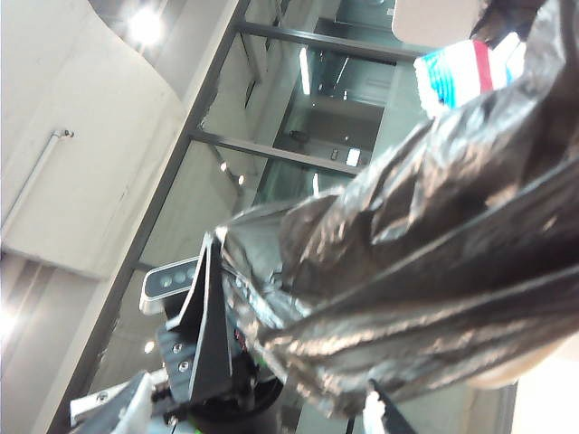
1. How far back from the lens is the spot at pixel column 481, row 357?
Around 0.10 metres.
2. I need to know: is the spot at pixel column 358, row 369 over 0.2 metres from the camera?
No.
3. What is the direct line distance between the spot at pixel column 358, row 369 and the spot at pixel column 136, row 328?
Around 3.15 metres.
